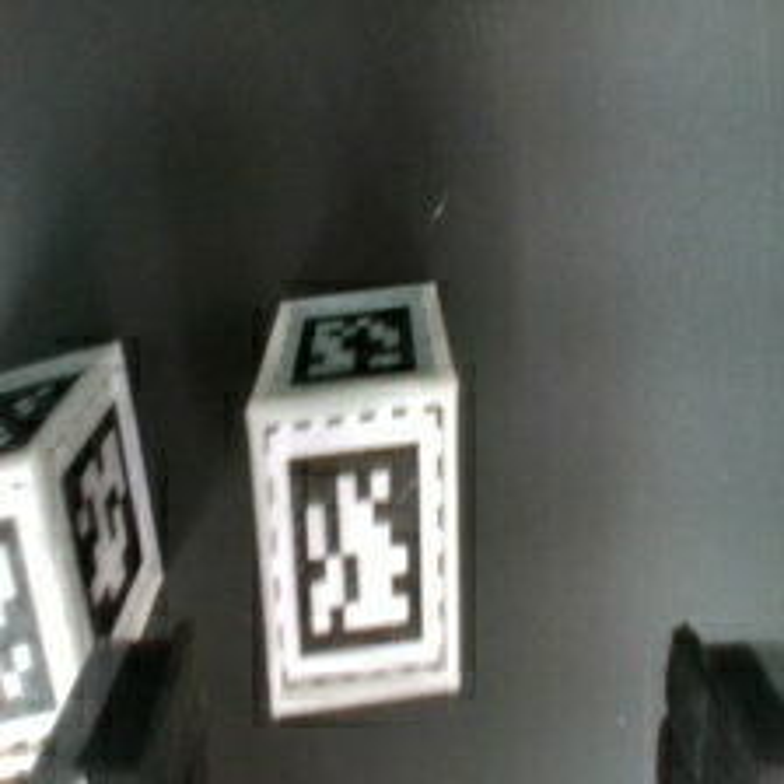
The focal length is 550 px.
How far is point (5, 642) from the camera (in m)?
0.09
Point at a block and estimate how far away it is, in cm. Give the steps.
Pixel: (351, 411)
Opposite edges: (258, 508), (457, 493)
Apparent size = √((457 − 258)² + (508 − 493)²) = 200 px
Actual size ≈ 3.0 cm
Depth = focal length × actual size / apparent size = 550 × 3.0 / 200 = 8.2 cm
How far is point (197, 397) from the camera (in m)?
0.11
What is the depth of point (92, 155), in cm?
10.1
